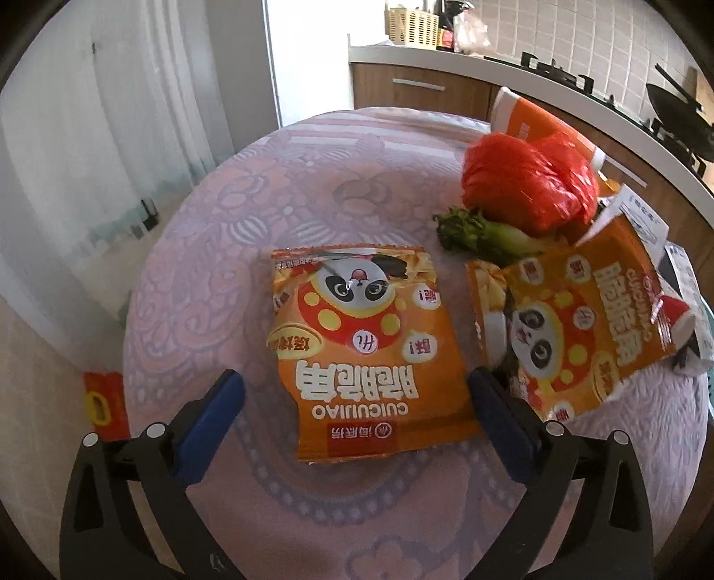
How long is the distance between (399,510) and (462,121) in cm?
41.3

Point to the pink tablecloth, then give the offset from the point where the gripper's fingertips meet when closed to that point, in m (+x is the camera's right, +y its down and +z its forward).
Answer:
(313,188), offset (-0.033, -0.115, 0.062)

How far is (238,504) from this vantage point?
3.10 inches

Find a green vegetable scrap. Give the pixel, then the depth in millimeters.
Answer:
(478, 232), 138 millimeters

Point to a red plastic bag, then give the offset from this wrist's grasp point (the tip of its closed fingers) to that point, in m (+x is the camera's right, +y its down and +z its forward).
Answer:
(527, 183), offset (0.083, -0.089, -0.023)

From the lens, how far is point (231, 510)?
7.7cm

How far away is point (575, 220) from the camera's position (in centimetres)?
11.7

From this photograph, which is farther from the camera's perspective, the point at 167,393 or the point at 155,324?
the point at 155,324

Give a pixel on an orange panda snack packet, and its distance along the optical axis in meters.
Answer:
[362,357], 0.104 meters

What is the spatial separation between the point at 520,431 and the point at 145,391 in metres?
0.162

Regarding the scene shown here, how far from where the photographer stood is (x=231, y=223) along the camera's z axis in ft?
0.561

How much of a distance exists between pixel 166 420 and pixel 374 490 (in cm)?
9.8

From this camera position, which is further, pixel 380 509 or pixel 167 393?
pixel 167 393

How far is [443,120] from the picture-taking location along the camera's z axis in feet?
0.966

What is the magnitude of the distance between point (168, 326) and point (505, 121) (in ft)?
1.029

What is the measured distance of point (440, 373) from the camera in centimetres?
10.2

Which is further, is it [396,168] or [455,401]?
[396,168]

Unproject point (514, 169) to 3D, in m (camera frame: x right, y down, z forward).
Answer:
(0.076, -0.061, 0.107)

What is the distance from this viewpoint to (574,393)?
8.7 centimetres

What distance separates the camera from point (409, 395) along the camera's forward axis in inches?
3.80

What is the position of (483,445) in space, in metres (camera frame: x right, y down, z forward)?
(0.052, 0.062, 0.093)
